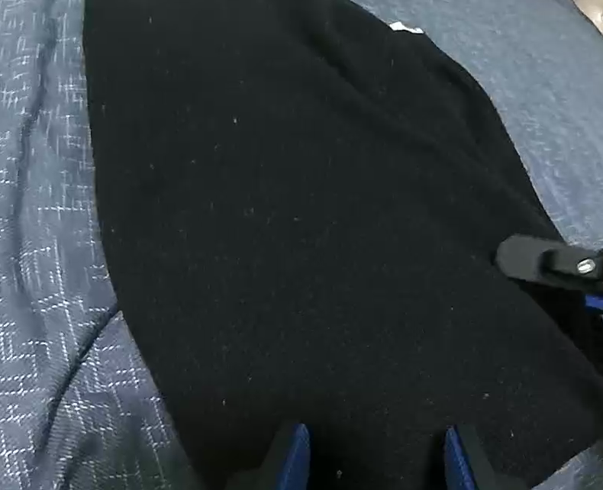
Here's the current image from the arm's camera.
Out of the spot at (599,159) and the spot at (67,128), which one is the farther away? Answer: spot at (599,159)
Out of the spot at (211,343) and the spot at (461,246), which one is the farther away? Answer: spot at (461,246)
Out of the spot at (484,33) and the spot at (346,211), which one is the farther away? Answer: spot at (484,33)
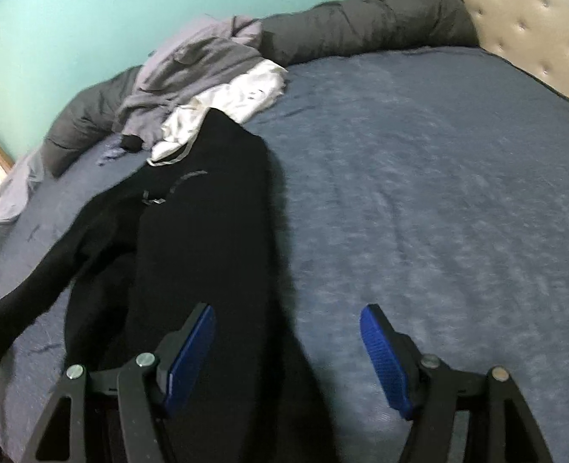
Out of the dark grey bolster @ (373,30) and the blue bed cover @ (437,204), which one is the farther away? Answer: dark grey bolster
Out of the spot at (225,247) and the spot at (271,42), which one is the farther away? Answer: spot at (271,42)
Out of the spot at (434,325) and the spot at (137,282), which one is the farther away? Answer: spot at (137,282)
